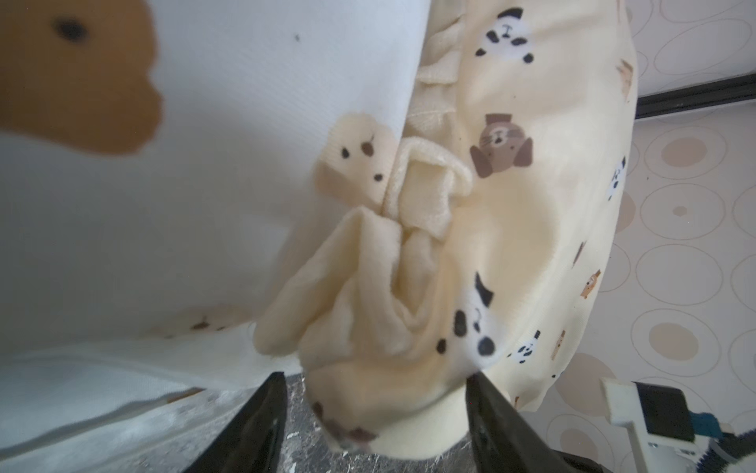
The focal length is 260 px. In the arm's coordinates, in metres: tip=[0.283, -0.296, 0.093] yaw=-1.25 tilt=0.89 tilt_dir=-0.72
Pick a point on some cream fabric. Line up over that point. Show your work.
Cream fabric: at (523, 122)
Where the gripper would land: (376, 384)
Gap right in the image ~ 0.070 m
Gap up in the image ~ 0.097 m
Image right, in the arm's axes = (cos(yaw), sin(yaw)) = (cos(-1.25), sin(-1.25)) = (0.315, -0.949)
Image up, in the arm's axes = (-sin(yaw), cos(yaw)) = (0.949, 0.315)
Move = gap right * image right + gap up * image up = 0.070 * (0.315, -0.949) + 0.097 * (0.949, 0.315) = (0.114, -0.036) m
New position = tip + move = (0.283, -0.296) + (0.114, -0.036) = (0.397, -0.332) m
Length of the move = sqrt(0.114**2 + (-0.036)**2) = 0.120 m
Lined up to begin with (within 0.02 m)? 0.120 >= 0.02, so no
